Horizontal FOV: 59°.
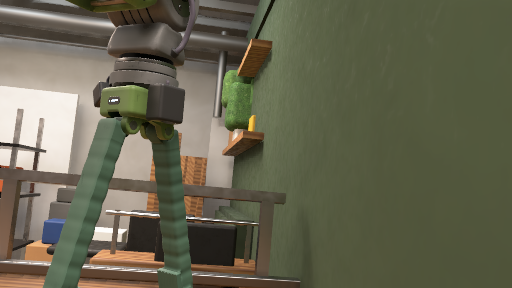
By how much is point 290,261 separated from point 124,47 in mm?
1700

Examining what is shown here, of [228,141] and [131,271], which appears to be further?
[228,141]

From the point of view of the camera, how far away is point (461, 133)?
817mm

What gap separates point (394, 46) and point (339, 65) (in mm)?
448

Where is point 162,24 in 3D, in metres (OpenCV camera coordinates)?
(-0.093, -0.119, 0.449)

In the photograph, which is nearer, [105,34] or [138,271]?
[138,271]

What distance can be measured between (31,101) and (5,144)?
120.2 centimetres

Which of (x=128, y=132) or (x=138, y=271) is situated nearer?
(x=128, y=132)

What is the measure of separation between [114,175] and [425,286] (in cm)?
484.5

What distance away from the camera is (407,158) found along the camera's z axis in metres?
1.012

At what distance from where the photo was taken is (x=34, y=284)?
1563 mm

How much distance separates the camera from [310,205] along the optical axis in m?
1.774

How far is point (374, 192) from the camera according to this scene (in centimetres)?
117.3

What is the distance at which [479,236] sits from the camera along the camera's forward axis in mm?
737

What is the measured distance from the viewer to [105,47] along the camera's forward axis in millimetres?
5173

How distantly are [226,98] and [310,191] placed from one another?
8.197 ft

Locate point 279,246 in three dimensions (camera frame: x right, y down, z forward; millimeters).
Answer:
(118, 515, 2269)

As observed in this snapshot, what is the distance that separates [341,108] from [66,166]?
13.948 ft

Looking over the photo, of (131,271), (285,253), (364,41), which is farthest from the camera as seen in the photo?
(285,253)

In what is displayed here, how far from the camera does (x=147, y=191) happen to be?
179.8cm

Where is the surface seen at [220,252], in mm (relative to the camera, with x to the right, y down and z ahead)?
(-213, 653, 2716)

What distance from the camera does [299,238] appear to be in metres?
1.891

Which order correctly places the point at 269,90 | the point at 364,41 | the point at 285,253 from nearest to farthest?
1. the point at 364,41
2. the point at 285,253
3. the point at 269,90
